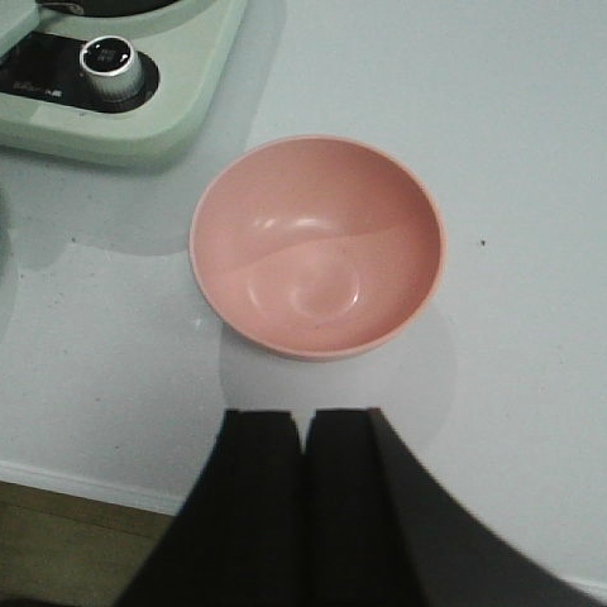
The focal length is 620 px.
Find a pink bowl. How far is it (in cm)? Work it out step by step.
Position in the image: (316, 237)
Edges: (234, 327), (398, 163)
Size in pixels = sqrt((398 - 234)^2 + (327 - 163)^2) = 232 px
Actual size: about 12.8 cm
Depth = focal length * actual size / size in pixels = 620 * 12.8 / 232 = 34.2 cm
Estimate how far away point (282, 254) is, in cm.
35.8
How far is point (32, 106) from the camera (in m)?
0.351
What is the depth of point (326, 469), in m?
0.094
